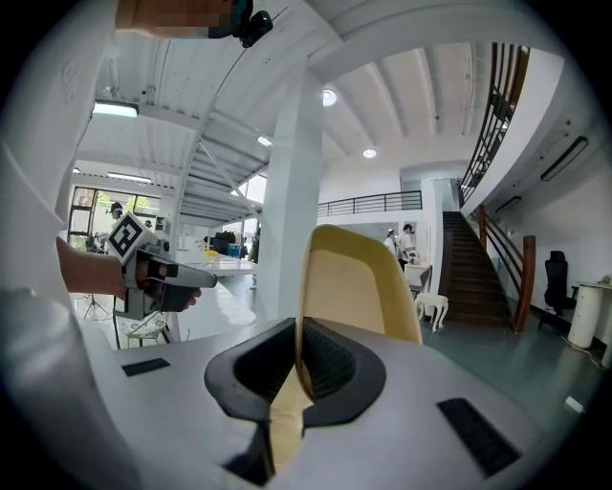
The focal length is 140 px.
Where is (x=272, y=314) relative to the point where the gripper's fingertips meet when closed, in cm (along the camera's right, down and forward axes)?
(-16.9, 30.7, 58.2)

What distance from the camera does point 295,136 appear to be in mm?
687

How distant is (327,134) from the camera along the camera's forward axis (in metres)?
4.979

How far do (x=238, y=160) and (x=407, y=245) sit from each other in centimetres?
314.7

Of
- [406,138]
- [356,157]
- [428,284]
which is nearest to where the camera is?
[428,284]

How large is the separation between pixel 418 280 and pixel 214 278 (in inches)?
114.14

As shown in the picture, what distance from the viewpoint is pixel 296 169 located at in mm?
715

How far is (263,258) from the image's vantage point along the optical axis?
77.3 centimetres

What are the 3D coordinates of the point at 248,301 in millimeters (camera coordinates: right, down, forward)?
(-948, 935, 2162)

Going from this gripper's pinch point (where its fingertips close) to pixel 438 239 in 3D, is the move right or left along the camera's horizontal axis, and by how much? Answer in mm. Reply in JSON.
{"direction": "right", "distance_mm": 1817}

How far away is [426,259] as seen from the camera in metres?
2.156

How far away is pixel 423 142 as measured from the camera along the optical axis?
4000 millimetres

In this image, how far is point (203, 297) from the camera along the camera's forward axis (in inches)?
45.83

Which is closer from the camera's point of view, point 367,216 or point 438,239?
point 438,239

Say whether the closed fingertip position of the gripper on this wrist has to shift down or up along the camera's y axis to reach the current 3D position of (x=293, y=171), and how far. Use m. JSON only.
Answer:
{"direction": "up", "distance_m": 0.432}

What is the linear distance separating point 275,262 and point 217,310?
786 mm

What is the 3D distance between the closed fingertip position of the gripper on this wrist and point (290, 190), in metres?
0.671

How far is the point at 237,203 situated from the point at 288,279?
23.52 inches

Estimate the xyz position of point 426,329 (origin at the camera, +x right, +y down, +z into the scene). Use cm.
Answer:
(152.4, 107.4, 133.3)

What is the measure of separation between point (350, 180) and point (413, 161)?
111.96 inches

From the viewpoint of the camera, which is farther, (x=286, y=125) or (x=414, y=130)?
(x=414, y=130)

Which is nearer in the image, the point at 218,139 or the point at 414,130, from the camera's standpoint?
the point at 218,139

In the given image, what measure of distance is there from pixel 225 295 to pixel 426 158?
718.8cm

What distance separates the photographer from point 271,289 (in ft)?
2.310

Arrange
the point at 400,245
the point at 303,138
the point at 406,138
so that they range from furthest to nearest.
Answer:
the point at 406,138
the point at 400,245
the point at 303,138

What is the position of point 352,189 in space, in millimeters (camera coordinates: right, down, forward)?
(2114, -2553, 6170)

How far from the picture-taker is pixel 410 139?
4298 mm
